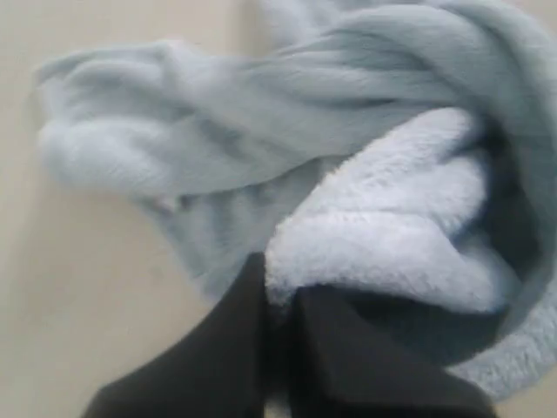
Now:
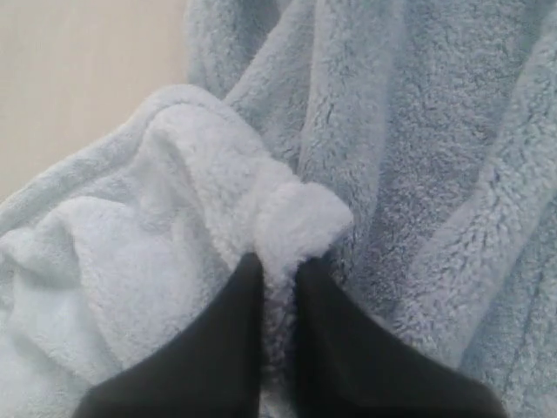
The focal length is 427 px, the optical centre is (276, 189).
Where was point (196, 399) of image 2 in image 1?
on the gripper
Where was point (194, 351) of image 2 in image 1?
on the gripper
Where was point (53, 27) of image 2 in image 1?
[29, 145]
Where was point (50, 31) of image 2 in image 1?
[25, 147]
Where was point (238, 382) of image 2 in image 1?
on the gripper
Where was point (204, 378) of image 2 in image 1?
on the gripper
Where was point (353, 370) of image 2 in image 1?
on the gripper
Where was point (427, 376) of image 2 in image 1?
on the gripper
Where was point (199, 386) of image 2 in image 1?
on the gripper
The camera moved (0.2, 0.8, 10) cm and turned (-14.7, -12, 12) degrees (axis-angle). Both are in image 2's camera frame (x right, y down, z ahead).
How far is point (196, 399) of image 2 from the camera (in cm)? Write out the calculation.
Match in image 1: it moves with the camera, so can't triangulate
Estimated depth ≈ 5.1 cm
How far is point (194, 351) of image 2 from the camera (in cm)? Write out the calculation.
Match in image 1: it moves with the camera, so can't triangulate
Estimated depth ≈ 6.8 cm
